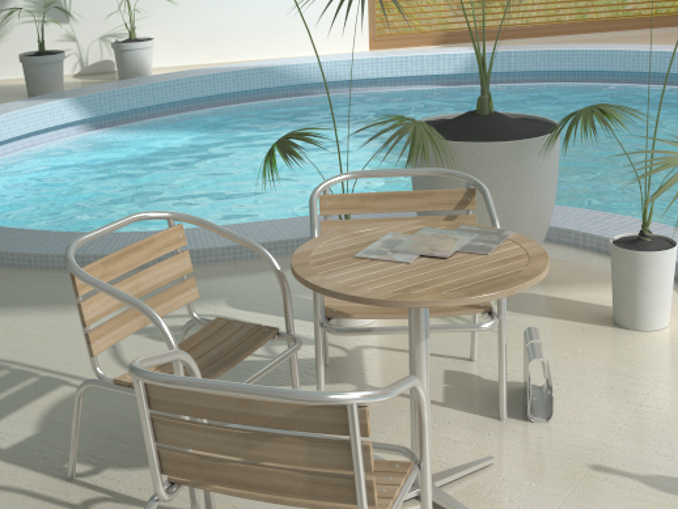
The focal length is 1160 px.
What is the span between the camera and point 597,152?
27.8 feet

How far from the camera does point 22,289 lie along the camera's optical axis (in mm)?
5217

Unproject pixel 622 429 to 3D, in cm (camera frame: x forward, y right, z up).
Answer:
(379, 89, -55)

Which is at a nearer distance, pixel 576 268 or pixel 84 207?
pixel 576 268

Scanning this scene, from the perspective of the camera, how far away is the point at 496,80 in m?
11.3

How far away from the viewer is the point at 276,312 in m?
4.86

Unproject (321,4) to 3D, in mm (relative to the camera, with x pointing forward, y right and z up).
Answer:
(11603, -177, 2523)

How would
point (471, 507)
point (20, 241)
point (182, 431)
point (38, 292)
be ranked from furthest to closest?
point (20, 241)
point (38, 292)
point (471, 507)
point (182, 431)

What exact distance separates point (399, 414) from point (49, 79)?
7071mm

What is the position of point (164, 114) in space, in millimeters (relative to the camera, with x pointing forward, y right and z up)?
(10436, -1590, 1273)

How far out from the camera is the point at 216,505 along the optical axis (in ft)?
11.1

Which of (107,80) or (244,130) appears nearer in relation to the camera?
(244,130)

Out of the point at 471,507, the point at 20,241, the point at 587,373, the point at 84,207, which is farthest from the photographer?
the point at 84,207

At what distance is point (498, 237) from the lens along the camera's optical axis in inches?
132

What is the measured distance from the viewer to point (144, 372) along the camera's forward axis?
8.19 ft

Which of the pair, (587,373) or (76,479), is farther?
(587,373)

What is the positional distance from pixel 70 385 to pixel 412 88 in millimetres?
7525

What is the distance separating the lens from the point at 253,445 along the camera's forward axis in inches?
100

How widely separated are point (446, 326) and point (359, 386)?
0.56 meters

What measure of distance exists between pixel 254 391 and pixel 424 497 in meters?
0.70

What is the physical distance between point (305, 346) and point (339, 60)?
689 centimetres

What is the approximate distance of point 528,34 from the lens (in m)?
12.4

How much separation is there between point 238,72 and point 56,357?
259 inches
